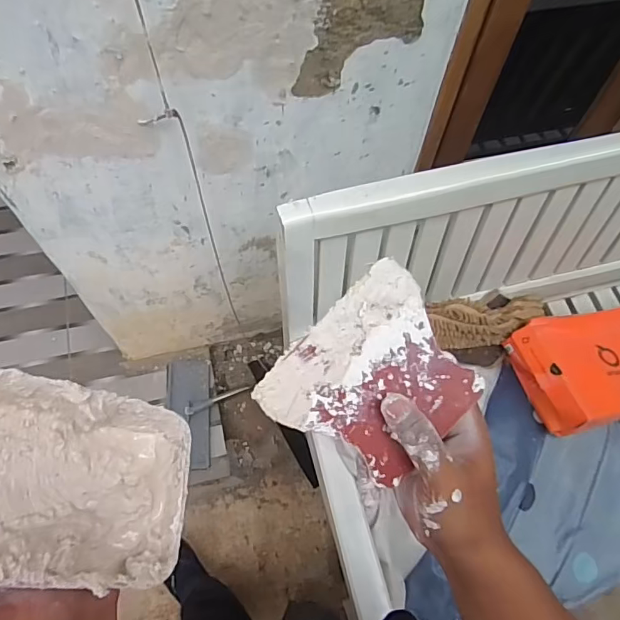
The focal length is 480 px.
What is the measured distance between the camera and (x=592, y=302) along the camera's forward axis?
4.204 feet

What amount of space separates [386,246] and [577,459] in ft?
2.032

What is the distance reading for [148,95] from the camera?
28.31 inches

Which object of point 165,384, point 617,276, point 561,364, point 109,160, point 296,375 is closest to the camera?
point 296,375

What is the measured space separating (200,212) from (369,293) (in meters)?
0.739

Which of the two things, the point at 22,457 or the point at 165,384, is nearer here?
the point at 22,457

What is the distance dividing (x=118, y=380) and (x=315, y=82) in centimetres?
105.5

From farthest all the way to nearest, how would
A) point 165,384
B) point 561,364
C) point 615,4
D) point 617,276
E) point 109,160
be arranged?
point 165,384
point 617,276
point 615,4
point 561,364
point 109,160

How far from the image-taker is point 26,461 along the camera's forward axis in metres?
0.301

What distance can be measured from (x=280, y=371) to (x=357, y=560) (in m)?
0.674

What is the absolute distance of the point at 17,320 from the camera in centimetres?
159.1

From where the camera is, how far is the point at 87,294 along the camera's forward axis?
114.4 cm

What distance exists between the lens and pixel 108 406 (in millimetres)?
315

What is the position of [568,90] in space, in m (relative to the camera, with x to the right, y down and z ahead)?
(0.664, -0.563, 1.271)

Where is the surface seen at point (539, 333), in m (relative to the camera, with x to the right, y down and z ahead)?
(0.470, 0.049, 0.992)

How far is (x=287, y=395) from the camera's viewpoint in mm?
297

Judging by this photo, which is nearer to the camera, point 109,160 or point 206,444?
point 109,160

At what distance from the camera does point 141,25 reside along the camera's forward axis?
0.624m

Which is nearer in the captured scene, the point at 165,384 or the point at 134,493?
the point at 134,493

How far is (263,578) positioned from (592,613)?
91.5 cm

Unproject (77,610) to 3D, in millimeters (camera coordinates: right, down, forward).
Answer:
(-133, 172, 269)

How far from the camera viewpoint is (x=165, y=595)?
4.168 feet

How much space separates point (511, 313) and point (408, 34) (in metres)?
0.593
